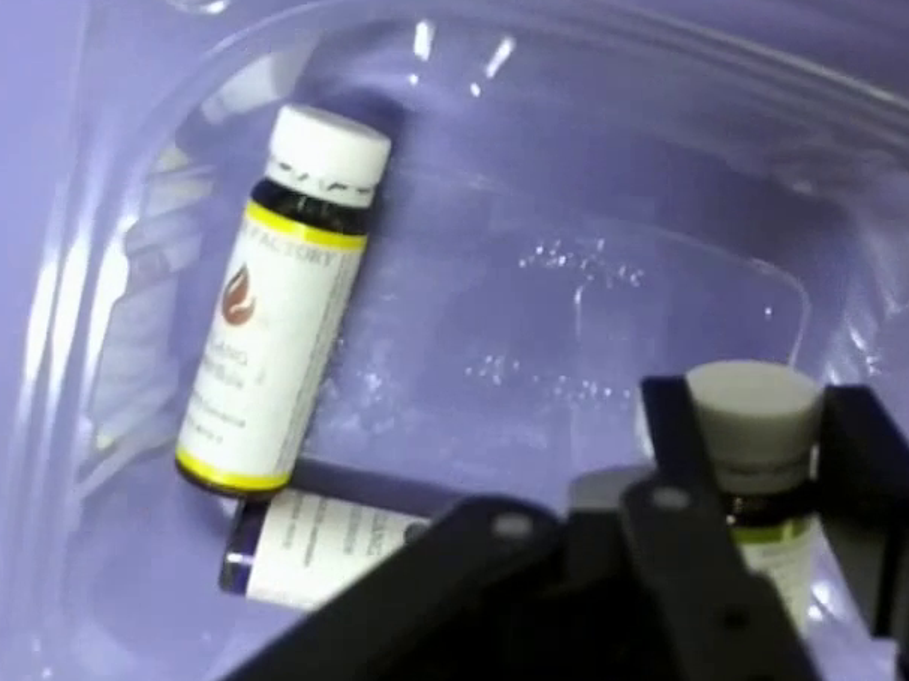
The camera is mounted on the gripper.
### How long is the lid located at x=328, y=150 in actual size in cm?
2.2cm

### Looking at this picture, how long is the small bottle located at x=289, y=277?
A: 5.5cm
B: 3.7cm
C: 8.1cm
C

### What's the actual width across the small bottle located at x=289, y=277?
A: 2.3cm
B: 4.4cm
A

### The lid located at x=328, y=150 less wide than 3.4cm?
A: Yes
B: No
A

